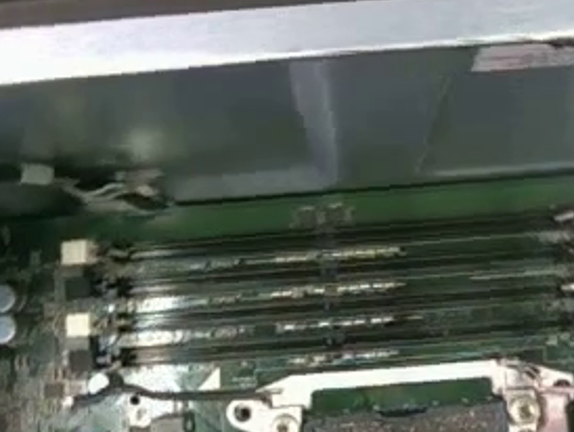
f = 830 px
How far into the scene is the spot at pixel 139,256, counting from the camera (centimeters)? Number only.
25.1

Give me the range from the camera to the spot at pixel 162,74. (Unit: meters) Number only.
0.105

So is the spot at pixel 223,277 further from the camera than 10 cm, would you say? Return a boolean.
true

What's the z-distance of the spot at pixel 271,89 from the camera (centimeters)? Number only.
14.6

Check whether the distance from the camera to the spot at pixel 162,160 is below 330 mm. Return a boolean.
true

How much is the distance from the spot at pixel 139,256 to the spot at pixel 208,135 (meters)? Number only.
0.080

